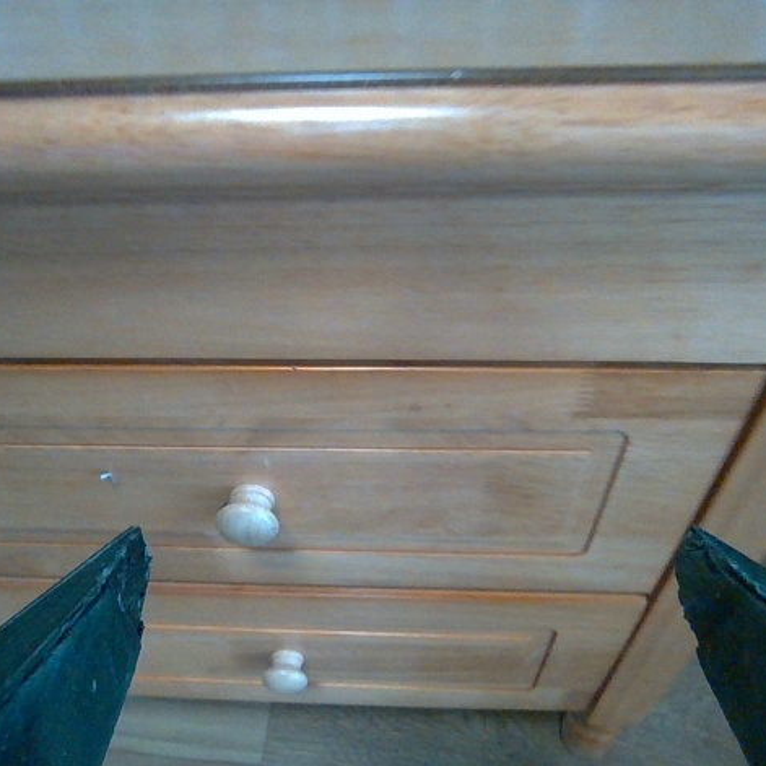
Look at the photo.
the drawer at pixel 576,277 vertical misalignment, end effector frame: Up by 0.7 cm
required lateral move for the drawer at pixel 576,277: Right
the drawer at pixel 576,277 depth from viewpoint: 18.6 cm
